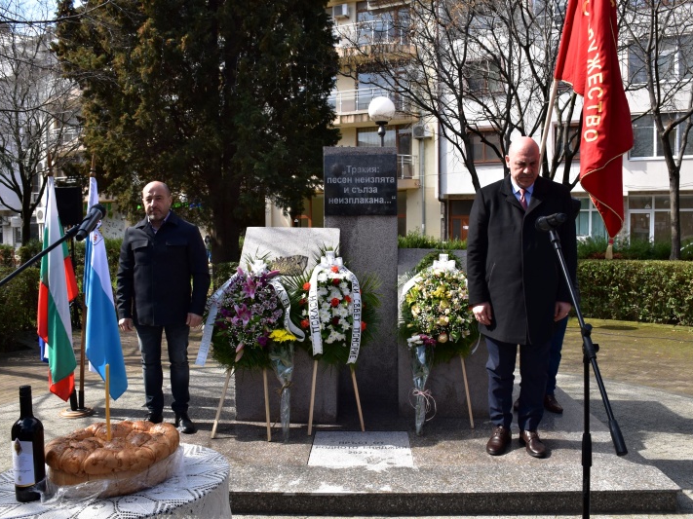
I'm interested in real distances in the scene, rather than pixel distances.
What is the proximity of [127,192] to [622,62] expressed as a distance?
1429 cm

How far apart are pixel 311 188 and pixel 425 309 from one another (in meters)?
14.2

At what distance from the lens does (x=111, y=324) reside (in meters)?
5.91

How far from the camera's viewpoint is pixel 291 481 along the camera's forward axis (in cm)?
424

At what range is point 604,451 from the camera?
4675mm

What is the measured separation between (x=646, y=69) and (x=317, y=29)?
9473mm

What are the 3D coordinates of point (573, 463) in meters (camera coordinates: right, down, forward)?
(1.54, 1.38, 4.45)

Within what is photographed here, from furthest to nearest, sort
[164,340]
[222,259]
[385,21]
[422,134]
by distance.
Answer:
1. [422,134]
2. [222,259]
3. [385,21]
4. [164,340]

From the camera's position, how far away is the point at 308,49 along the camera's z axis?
18869 mm

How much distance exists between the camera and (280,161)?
58.1ft

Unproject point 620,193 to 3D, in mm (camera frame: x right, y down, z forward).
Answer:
(2099, -508, 5014)

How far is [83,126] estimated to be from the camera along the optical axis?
20.3 m

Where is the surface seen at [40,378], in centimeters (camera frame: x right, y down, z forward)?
(-382, 149, 832)

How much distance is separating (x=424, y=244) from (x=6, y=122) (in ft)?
57.4

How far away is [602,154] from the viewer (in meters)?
4.96

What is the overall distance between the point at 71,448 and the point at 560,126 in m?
12.4

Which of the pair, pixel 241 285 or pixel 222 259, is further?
pixel 222 259

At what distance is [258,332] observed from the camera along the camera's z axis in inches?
201

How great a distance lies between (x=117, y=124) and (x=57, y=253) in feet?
46.5

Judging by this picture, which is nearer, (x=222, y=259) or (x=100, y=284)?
(x=100, y=284)

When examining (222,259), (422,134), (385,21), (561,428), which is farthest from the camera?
(422,134)

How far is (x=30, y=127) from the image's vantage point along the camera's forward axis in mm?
22247

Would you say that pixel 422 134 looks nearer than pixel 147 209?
No
